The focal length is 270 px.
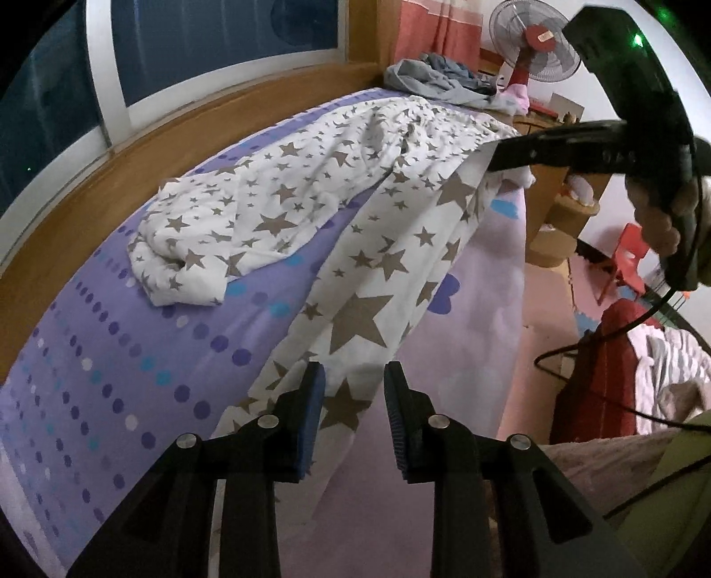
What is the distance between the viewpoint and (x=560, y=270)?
1.307 metres

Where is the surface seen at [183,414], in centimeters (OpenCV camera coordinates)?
(-10.7, 7.1, 13.3)

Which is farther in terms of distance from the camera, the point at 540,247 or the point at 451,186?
the point at 540,247

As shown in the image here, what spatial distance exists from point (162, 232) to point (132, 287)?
2.37 inches

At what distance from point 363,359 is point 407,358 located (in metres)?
0.041

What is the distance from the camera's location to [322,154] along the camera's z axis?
0.991 feet

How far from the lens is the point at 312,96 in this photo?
44.6 centimetres

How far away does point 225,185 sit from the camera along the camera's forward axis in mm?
256

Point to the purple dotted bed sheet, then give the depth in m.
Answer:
[133,355], 0.151 m

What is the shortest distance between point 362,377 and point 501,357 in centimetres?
9.6

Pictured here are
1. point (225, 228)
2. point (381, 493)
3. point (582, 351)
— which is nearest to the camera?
point (381, 493)

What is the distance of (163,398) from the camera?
13.7cm

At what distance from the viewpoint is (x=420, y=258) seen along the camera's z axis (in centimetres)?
13.2

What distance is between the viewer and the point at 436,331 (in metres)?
0.165

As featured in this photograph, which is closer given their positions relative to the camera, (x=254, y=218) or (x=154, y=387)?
(x=154, y=387)

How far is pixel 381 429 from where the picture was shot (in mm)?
130

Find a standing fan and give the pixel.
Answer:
[538,49]

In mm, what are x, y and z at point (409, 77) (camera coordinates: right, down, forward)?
(149, -615, 560)

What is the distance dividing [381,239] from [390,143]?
174 mm
